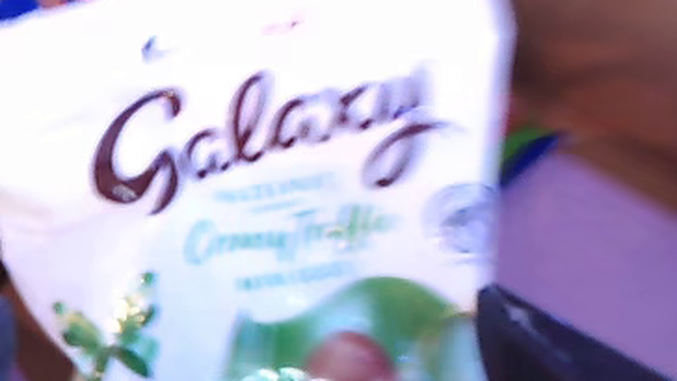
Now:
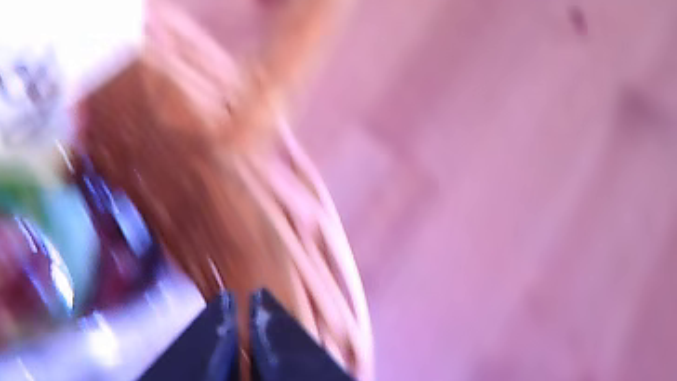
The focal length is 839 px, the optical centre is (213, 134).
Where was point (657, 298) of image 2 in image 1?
out of view
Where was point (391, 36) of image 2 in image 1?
out of view
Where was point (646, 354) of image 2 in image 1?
out of view
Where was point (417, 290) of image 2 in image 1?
out of view
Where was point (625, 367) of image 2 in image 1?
out of view
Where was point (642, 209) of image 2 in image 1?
out of view
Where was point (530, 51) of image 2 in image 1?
out of view
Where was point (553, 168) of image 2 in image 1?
out of view
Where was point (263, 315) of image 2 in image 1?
on the gripper
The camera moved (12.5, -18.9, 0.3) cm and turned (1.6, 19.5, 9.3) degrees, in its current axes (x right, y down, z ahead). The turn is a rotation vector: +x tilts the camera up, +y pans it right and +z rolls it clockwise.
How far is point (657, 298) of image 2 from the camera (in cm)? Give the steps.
Same point in image 1: out of view, so can't triangulate
Depth: about 36.0 cm
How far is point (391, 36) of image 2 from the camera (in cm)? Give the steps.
Same point in image 1: out of view, so can't triangulate
Depth: about 40.4 cm
